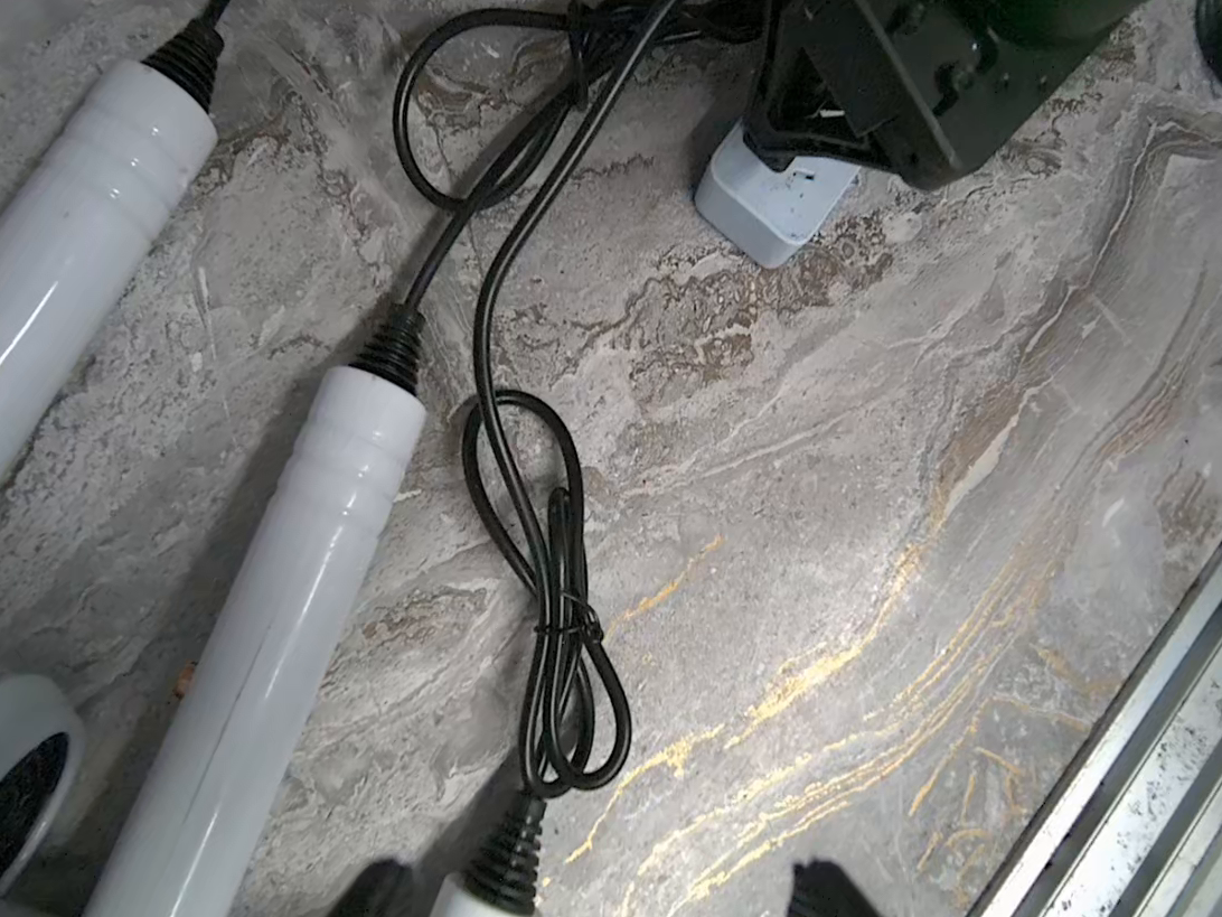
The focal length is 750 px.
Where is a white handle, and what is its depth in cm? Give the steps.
Pixel: (158, 908)
Edges: (197, 667), (306, 716)
Size in pixels = √((306 - 197)² + (716 - 667)²) = 120 px
Actual size ≈ 3.2 cm
Depth = focal length · actual size / size in pixels = 750 · 3.2 / 120 = 20.0 cm
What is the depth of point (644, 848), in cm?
25.3
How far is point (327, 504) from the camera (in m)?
0.22
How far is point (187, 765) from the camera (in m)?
0.20
